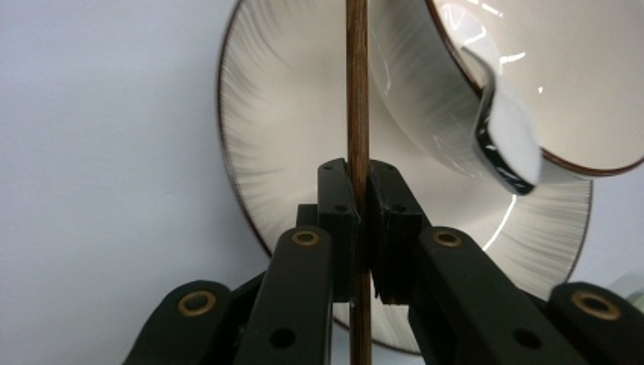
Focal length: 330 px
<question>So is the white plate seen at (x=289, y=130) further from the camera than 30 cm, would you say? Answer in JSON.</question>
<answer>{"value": false}</answer>
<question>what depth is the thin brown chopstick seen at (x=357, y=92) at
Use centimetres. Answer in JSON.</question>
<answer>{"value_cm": 9.3}</answer>
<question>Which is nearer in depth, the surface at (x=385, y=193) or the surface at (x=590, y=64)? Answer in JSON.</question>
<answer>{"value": "surface at (x=385, y=193)"}</answer>
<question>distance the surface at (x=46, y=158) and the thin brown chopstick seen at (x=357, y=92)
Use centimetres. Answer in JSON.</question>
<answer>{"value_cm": 10.7}</answer>
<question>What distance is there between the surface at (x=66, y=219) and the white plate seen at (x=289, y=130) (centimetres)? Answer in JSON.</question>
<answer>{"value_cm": 8.4}</answer>
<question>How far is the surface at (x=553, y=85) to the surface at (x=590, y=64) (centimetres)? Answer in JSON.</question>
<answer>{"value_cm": 1.5}</answer>
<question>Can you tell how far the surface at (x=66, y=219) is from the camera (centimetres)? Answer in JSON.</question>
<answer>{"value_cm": 11.1}</answer>
